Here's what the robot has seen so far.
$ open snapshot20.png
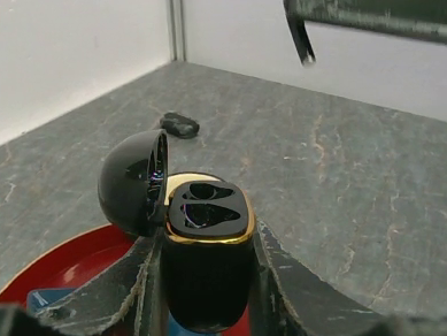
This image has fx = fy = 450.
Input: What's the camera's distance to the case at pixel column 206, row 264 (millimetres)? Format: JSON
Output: {"answer_mm": 108}
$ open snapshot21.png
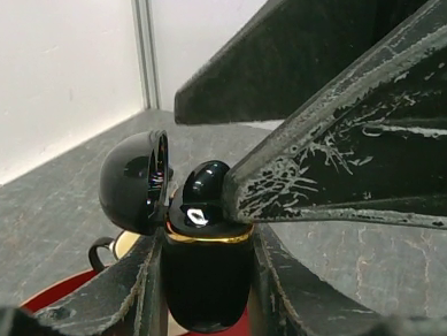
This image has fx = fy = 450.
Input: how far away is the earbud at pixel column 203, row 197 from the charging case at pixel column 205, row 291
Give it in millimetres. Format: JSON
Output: {"answer_mm": 25}
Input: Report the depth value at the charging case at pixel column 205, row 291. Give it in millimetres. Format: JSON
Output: {"answer_mm": 112}
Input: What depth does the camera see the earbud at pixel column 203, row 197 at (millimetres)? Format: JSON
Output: {"answer_mm": 121}
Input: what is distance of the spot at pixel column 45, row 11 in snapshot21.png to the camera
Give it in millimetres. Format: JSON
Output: {"answer_mm": 754}
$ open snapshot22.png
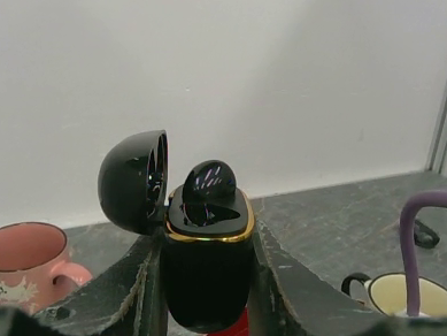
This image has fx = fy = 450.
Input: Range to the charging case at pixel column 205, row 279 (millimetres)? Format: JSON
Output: {"answer_mm": 111}
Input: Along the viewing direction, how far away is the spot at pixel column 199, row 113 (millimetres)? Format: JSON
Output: {"answer_mm": 743}
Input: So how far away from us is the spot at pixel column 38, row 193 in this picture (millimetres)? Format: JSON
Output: {"answer_mm": 683}
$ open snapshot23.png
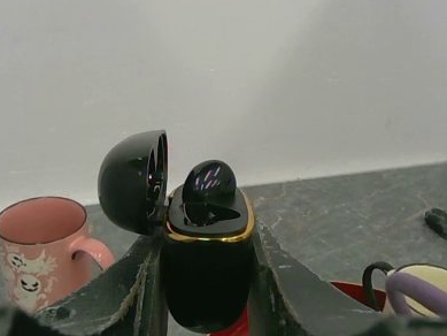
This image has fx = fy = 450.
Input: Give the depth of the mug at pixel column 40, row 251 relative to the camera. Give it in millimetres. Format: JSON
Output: {"answer_mm": 402}
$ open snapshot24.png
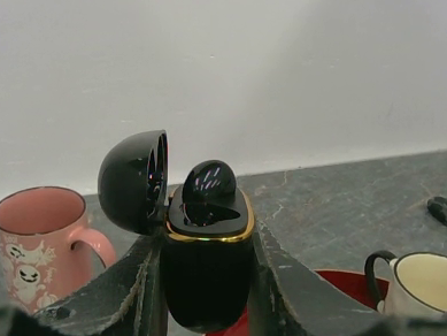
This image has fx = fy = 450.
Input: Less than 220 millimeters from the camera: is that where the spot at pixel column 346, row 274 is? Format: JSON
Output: {"answer": false}
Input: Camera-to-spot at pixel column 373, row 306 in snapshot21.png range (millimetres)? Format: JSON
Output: {"answer_mm": 459}
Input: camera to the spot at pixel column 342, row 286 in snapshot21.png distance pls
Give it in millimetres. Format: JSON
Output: {"answer_mm": 486}
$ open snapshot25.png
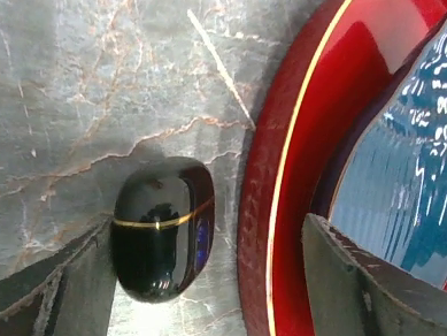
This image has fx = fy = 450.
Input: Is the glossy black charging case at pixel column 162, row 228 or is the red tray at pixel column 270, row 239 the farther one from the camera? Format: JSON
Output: {"answer": "red tray"}
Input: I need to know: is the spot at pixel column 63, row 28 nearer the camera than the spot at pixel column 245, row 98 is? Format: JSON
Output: {"answer": true}
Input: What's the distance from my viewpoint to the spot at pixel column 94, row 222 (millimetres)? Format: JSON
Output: {"answer_mm": 156}
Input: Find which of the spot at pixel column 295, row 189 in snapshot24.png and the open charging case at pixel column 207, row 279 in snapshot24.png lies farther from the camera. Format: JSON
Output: {"answer": "spot at pixel column 295, row 189 in snapshot24.png"}
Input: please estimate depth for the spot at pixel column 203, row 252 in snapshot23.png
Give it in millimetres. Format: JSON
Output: {"answer_mm": 106}
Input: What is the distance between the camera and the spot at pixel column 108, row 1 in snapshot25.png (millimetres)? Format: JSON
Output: {"answer_mm": 150}
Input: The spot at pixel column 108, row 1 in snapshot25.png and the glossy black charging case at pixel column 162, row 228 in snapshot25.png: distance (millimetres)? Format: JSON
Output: {"answer_mm": 78}
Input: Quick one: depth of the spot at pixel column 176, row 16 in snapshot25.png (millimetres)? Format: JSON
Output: {"answer_mm": 169}
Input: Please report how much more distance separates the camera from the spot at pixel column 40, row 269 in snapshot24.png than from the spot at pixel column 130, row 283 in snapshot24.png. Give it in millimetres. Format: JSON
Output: {"answer_mm": 320}
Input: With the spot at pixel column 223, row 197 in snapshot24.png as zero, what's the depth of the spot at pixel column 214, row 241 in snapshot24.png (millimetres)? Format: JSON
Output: {"answer_mm": -23}
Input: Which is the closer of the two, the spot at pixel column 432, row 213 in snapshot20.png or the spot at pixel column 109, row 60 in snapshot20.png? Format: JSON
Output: {"answer": "spot at pixel column 432, row 213 in snapshot20.png"}
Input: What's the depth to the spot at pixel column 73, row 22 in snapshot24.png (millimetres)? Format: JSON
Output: {"answer_mm": 603}
